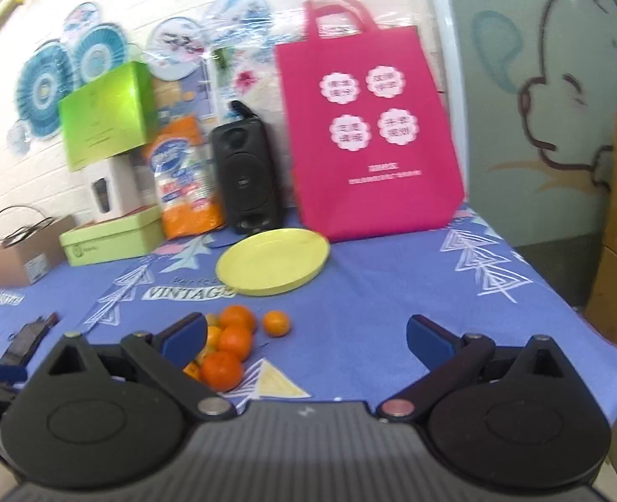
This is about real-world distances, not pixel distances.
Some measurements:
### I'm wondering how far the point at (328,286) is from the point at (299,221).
24.9 centimetres

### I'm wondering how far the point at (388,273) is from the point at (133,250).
55.4 centimetres

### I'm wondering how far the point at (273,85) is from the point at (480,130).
51.8 centimetres

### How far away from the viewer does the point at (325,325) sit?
36.4 centimetres

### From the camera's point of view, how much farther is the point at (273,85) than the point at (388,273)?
20.4 centimetres

